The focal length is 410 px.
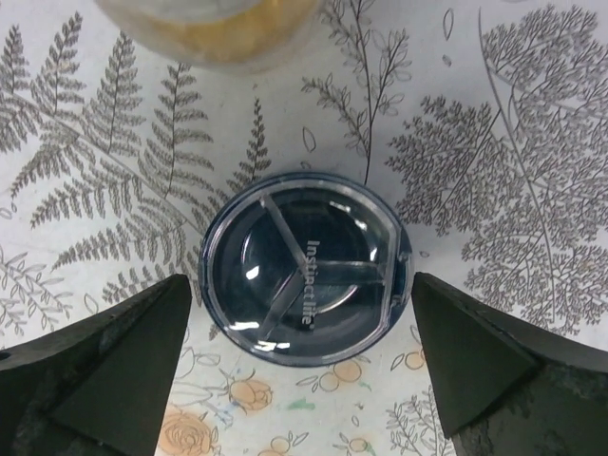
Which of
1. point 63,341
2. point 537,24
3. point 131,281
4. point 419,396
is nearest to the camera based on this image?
point 63,341

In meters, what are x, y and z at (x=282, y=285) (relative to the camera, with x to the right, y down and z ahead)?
(-0.008, 0.021, 0.147)

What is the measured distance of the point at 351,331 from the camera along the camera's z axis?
0.151 meters

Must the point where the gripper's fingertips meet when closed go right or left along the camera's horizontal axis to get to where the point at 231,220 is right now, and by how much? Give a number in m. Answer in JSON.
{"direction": "left", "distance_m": 0.024}

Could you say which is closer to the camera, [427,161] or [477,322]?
[477,322]

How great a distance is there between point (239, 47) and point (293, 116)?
2.8cm

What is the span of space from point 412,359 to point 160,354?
10.8cm

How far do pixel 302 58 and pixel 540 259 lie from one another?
0.120 m

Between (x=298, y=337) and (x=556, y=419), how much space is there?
0.096 meters

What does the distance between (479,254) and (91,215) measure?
5.89 inches

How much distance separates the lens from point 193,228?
15.5 centimetres

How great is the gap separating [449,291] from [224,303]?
0.255ft

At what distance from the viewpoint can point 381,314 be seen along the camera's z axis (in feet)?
0.494

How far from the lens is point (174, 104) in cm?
14.1

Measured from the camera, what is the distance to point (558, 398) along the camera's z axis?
0.065 meters

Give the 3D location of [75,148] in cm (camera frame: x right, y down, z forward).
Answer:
(-8.1, -2.8, 14.5)

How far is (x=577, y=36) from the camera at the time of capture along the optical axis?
13.8 cm

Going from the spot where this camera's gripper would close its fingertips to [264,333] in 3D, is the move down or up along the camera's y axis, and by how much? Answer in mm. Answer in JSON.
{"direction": "down", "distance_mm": 19}

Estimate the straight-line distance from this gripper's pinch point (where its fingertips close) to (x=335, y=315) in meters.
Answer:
0.018

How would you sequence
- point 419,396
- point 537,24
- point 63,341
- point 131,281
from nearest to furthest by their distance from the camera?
point 63,341, point 537,24, point 131,281, point 419,396

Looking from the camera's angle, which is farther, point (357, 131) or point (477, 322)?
point (357, 131)

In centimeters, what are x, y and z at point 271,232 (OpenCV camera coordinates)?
(-1.2, 0.2, 14.4)

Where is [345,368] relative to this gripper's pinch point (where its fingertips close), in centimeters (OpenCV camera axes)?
(1.9, 4.1, 2.8)

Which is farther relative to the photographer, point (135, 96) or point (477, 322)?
point (135, 96)

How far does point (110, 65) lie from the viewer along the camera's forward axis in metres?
0.137

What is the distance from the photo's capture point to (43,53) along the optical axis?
0.135 metres

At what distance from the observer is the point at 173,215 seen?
0.504ft
